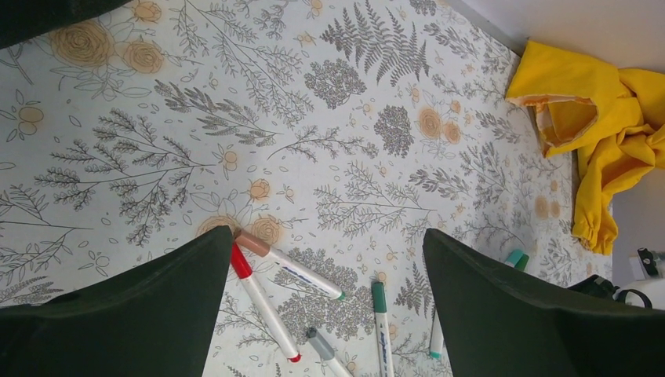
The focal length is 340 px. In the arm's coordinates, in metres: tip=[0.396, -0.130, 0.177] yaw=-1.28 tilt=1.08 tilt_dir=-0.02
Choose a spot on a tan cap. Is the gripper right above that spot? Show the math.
Tan cap: pixel (252, 243)
Where the gripper would land: (233, 234)
Error right in the picture ~ 0.016 m
Error up in the picture ~ -0.008 m
Picture right, in the arm's axes = (cos(yaw), sin(yaw)) = (cos(-1.28), sin(-1.28)) = (0.287, -0.958)
Picture up, in the arm's axes = (-sin(yaw), cos(yaw)) = (0.958, 0.287)
Move = error right * picture right + error up * picture up = 0.016 * (0.287, -0.958) + (-0.008) * (0.958, 0.287) = (-0.003, -0.018) m
New position = tip + move = (0.396, -0.130) + (-0.003, -0.018) = (0.393, -0.148) m
Length of the move = sqrt((-0.003)**2 + (-0.018)**2) = 0.018 m
Lined up (within 0.02 m)? 0.018 < 0.02, so yes
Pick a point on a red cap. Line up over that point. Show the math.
Red cap: pixel (241, 261)
Where the gripper would land: (233, 234)
Error right in the picture ~ 0.005 m
Error up in the picture ~ -0.024 m
Picture right, in the arm's axes = (cos(yaw), sin(yaw)) = (cos(-1.28), sin(-1.28)) = (0.287, -0.958)
Picture up, in the arm's axes = (-sin(yaw), cos(yaw)) = (0.958, 0.287)
Move = error right * picture right + error up * picture up = 0.005 * (0.287, -0.958) + (-0.024) * (0.958, 0.287) = (-0.022, -0.012) m
New position = tip + move = (0.396, -0.130) + (-0.022, -0.012) = (0.374, -0.142) m
Length of the move = sqrt((-0.022)**2 + (-0.012)**2) = 0.025 m
Lined up to begin with (within 0.02 m)? 0.025 >= 0.02, so no
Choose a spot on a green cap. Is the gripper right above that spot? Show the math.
Green cap: pixel (379, 296)
Where the gripper would land: (233, 234)
Error right in the picture ~ 0.153 m
Error up in the picture ~ -0.065 m
Picture right, in the arm's axes = (cos(yaw), sin(yaw)) = (cos(-1.28), sin(-1.28)) = (0.287, -0.958)
Picture up, in the arm's axes = (-sin(yaw), cos(yaw)) = (0.958, 0.287)
Move = error right * picture right + error up * picture up = 0.153 * (0.287, -0.958) + (-0.065) * (0.958, 0.287) = (-0.018, -0.165) m
New position = tip + move = (0.396, -0.130) + (-0.018, -0.165) = (0.378, -0.295) m
Length of the move = sqrt((-0.018)**2 + (-0.165)**2) = 0.166 m
Lined up (within 0.02 m)? 0.166 >= 0.02, so no
